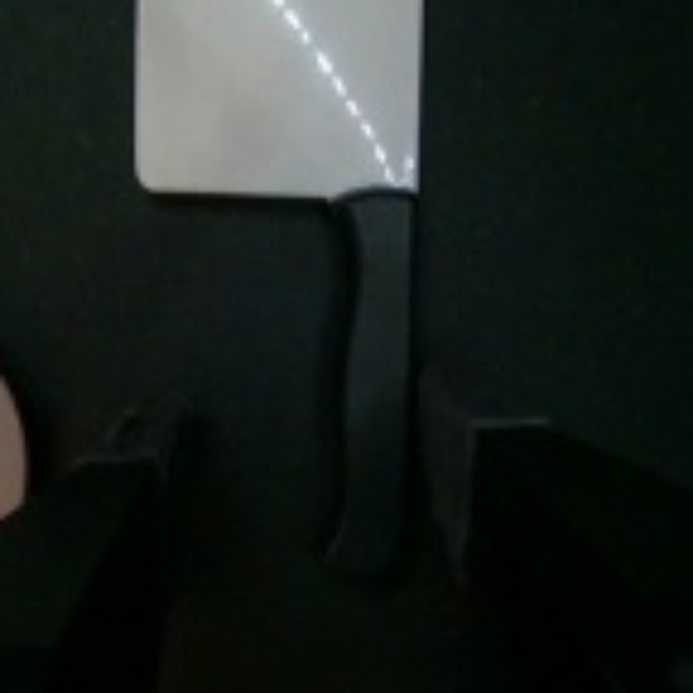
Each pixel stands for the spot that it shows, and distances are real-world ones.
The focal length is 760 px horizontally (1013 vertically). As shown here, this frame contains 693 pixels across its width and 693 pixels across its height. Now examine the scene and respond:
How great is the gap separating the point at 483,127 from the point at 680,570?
0.095m

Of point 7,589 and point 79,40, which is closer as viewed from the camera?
point 7,589

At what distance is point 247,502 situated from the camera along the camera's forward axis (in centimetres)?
15.8

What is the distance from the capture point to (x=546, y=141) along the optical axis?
16.3cm

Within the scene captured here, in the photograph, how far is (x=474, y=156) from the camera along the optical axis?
0.161m

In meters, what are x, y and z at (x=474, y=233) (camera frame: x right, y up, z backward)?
(0.026, 0.018, -0.162)

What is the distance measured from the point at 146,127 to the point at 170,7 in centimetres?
1.9

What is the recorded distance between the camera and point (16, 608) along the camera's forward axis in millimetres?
75

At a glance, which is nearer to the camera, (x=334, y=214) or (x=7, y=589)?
(x=7, y=589)

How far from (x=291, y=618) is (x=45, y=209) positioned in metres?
0.083

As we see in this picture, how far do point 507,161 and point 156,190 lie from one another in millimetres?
74

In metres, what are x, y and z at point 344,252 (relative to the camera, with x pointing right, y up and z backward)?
(-0.001, 0.015, -0.158)

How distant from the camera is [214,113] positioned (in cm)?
15.5

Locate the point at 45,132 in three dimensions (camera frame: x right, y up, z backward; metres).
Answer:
(-0.063, 0.034, -0.152)

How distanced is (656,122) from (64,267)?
0.126 meters

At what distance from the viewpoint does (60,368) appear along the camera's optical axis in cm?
15.4

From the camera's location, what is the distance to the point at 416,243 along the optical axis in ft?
0.524

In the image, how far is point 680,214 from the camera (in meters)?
0.166

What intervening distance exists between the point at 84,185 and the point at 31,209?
0.012m

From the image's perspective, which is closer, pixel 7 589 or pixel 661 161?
pixel 7 589

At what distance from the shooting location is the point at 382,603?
0.162 meters
